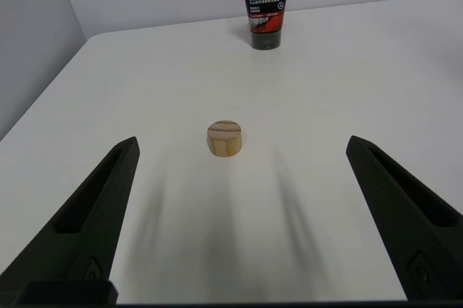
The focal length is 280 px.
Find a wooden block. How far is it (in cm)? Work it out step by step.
Location: (224, 131)
Edges: (224, 120), (224, 156)
Apparent size = 156 - 120 = 36 px
Physical size ≈ 3.5 cm
Distance = focal length · physical size / apparent size = 280 · 3.5 / 36 = 27.2 cm
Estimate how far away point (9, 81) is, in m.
0.35
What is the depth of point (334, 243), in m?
0.19
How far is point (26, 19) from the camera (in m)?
0.40
